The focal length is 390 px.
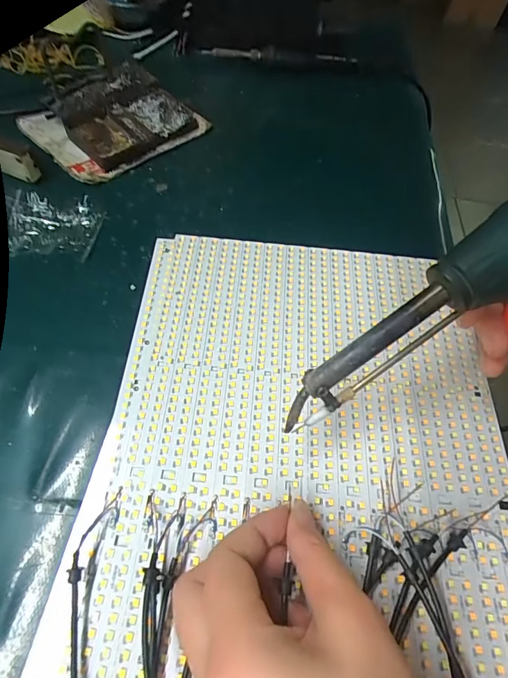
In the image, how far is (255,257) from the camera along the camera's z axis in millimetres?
318

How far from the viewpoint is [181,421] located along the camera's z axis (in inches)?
9.68

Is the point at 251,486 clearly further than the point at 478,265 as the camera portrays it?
Yes

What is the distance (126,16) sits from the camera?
44.9 centimetres

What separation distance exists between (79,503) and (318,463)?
13.9cm

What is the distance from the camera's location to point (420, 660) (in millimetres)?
193

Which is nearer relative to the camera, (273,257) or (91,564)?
(91,564)

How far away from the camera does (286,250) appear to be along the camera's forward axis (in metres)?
0.322

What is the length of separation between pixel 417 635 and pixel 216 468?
132 millimetres

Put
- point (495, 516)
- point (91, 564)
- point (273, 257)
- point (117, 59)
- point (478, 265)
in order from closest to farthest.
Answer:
point (478, 265), point (91, 564), point (495, 516), point (273, 257), point (117, 59)

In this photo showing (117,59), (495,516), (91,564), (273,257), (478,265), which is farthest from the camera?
(117,59)

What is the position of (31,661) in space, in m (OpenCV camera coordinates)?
(-0.105, 0.153, 0.186)

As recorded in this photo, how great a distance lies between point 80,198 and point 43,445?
207mm

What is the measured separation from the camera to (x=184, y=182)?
363 millimetres

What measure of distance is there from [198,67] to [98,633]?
0.527m

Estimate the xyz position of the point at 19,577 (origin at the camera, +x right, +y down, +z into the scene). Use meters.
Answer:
(-0.121, 0.123, 0.203)

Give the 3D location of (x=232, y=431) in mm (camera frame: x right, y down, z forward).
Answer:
(-14, 58, 245)

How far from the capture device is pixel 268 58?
45.1 cm

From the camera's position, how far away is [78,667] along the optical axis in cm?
18.3

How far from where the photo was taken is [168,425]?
9.61 inches

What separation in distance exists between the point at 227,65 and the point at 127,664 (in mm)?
541

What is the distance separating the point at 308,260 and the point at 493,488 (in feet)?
0.658
